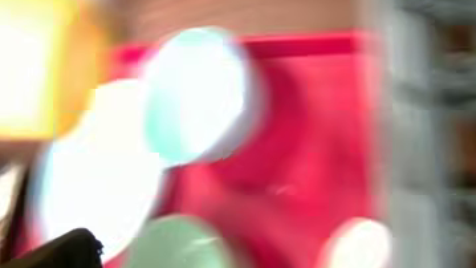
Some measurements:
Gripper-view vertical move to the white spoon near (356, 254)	down
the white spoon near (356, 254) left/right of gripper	right
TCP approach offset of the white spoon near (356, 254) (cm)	14.2
